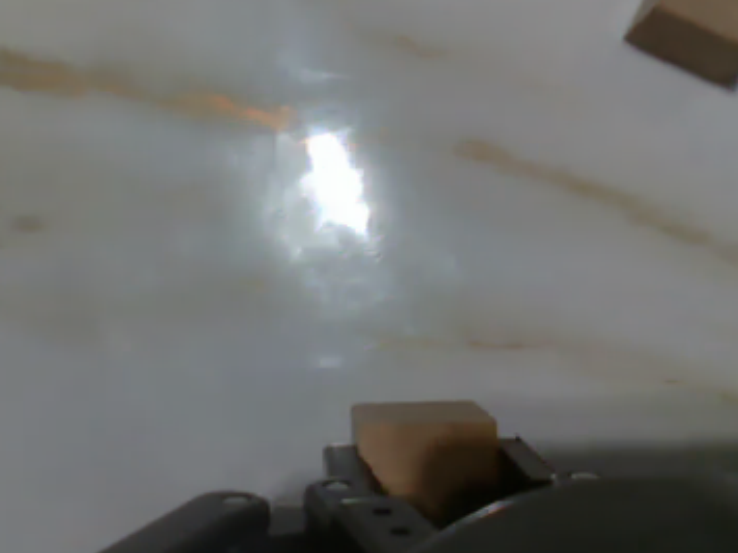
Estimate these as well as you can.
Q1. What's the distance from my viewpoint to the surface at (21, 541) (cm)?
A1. 27.1 cm or so.

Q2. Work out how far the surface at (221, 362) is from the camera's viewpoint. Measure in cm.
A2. Around 27.4 cm.

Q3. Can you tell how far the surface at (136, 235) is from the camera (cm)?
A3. Roughly 27.6 cm.

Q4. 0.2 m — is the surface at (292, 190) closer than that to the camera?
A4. no

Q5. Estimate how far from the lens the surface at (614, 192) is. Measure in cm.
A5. Somewhere near 27.5 cm.

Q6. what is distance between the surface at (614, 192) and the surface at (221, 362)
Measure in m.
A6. Somewhere around 0.123 m.

